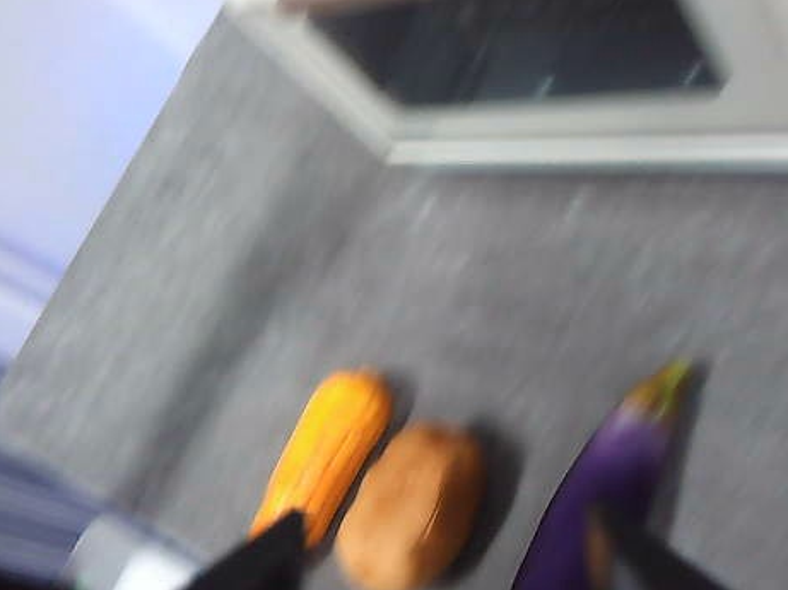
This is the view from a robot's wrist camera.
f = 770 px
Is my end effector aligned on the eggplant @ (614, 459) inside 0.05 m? No
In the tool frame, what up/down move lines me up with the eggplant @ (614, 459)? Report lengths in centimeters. Down by 9.9 cm
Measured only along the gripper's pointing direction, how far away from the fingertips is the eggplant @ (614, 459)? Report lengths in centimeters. Approximately 19.5 cm
